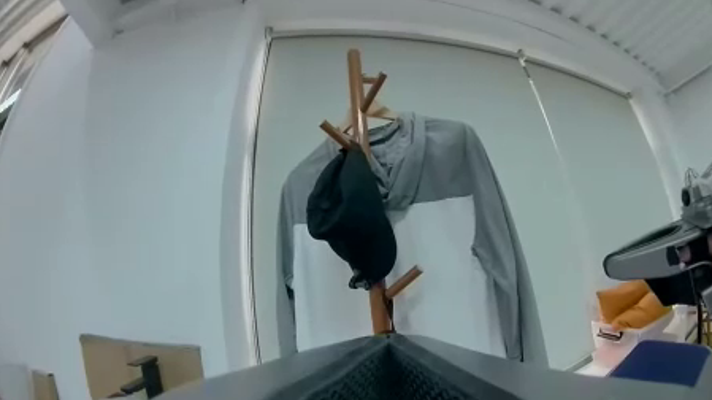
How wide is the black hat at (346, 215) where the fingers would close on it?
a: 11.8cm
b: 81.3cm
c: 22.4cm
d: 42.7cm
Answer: a
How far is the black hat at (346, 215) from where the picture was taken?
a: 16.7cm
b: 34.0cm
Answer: b
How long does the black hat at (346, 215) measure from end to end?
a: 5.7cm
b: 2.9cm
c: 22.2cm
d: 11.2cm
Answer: c
